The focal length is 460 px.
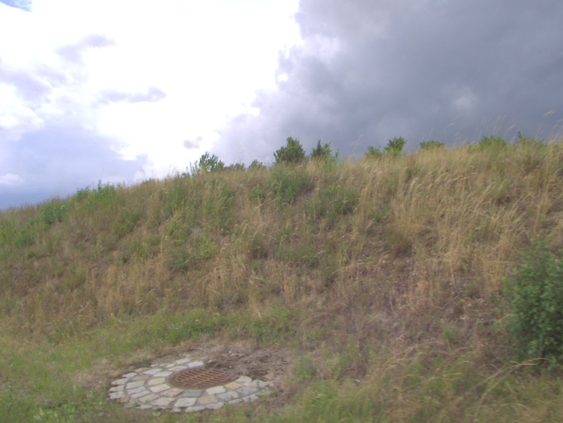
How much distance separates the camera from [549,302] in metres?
4.43

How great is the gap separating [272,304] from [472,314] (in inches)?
110

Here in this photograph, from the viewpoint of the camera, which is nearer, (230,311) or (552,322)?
(552,322)

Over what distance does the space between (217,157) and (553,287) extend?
204 ft

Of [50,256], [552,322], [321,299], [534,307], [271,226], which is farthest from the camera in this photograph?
[50,256]

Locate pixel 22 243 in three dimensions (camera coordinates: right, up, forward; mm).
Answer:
(-8048, -991, 14863)

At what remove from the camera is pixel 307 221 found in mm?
8433

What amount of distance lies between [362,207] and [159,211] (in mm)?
5744

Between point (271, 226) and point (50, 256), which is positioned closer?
point (271, 226)

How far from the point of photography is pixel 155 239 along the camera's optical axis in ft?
34.5

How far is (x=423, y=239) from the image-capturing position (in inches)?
282

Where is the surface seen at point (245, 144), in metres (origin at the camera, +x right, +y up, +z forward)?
(-0.85, 1.54, 11.36)

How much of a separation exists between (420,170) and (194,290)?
187 inches

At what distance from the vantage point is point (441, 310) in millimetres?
5767

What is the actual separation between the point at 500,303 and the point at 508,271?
0.46 m

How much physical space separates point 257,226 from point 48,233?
9054mm

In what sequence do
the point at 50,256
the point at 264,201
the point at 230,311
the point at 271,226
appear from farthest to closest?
1. the point at 50,256
2. the point at 264,201
3. the point at 271,226
4. the point at 230,311

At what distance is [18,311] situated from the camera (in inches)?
408

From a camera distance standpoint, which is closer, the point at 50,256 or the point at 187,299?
the point at 187,299

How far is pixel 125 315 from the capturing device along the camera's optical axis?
7.61m

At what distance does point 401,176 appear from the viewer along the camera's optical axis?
871 cm

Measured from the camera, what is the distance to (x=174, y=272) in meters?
9.10

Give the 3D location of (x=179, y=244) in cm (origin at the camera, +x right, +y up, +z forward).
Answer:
(-215, -68, 990)
